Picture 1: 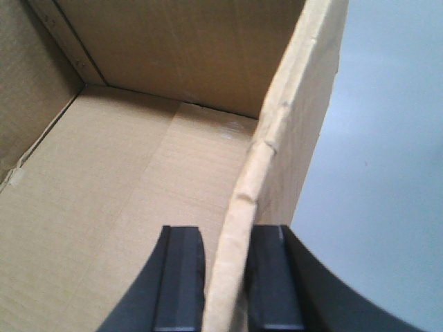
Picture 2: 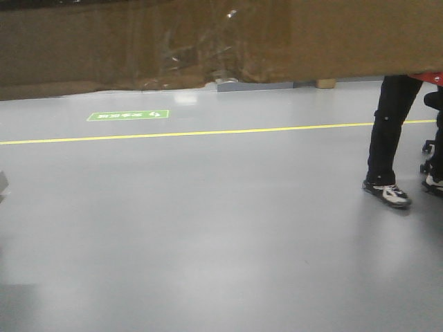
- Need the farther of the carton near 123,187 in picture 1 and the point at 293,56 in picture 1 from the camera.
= carton near 123,187 in picture 1
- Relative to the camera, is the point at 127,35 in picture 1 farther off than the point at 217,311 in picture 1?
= Yes.
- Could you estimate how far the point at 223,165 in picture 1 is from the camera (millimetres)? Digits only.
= 327
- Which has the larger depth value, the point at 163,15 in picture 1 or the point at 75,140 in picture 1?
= point at 75,140 in picture 1
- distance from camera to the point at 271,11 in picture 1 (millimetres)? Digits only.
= 237
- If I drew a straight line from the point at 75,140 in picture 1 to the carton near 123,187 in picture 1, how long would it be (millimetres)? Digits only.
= 89
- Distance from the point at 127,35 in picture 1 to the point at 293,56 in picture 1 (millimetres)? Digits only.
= 237
